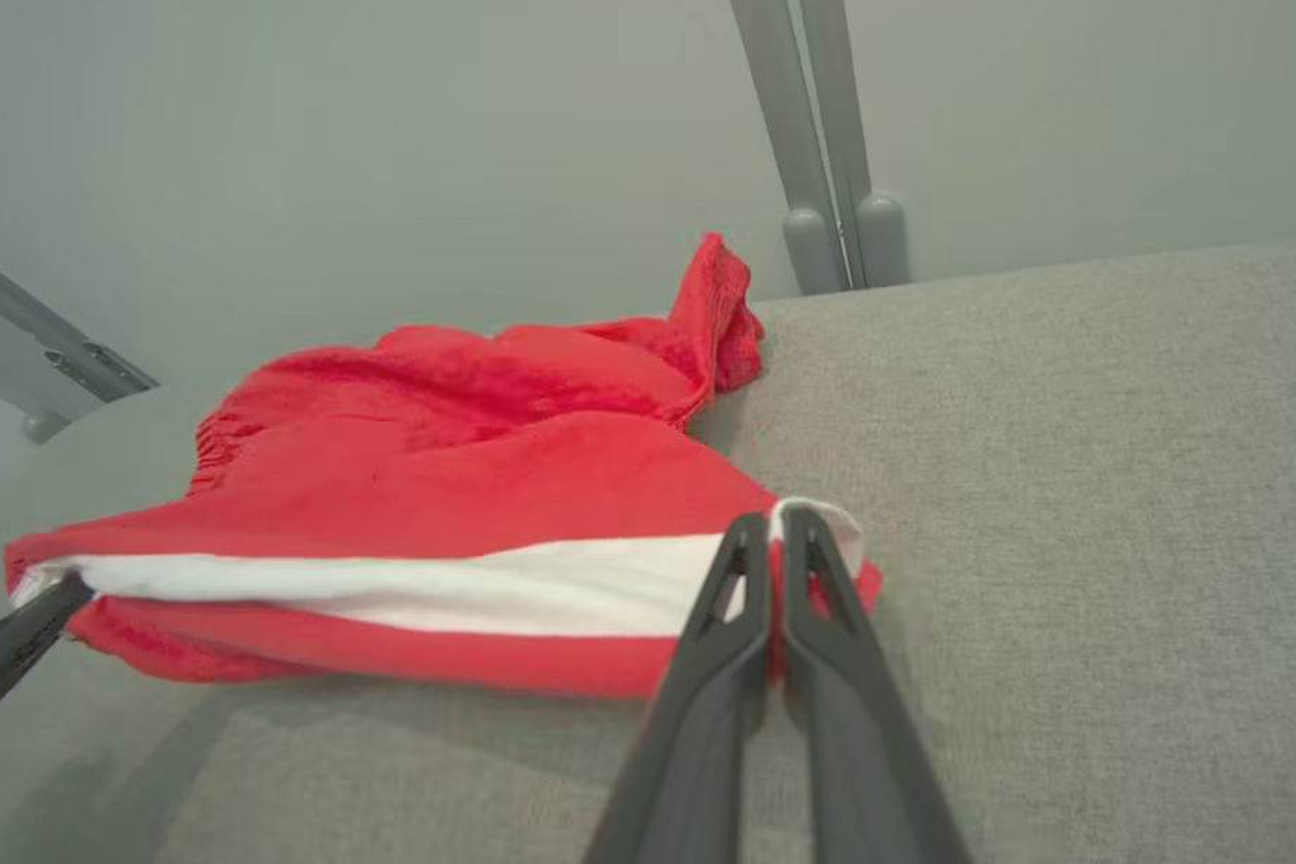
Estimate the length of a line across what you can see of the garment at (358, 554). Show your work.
Real span: about 22.7 cm
Opposite edges: (76, 635), (718, 453)
Apparent span = sqrt((718 - 76)^2 + (635 - 453)^2) = 667 px
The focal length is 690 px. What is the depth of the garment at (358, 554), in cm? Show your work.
Depth = focal length * real span / apparent span = 690 * 22.7 / 667 = 23.5 cm
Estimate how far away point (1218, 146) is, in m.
0.508
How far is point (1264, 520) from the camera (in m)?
0.227
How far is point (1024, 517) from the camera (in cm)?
24.8
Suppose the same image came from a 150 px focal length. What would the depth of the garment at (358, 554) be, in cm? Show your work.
Depth = focal length * real span / apparent span = 150 * 22.7 / 667 = 5.1 cm
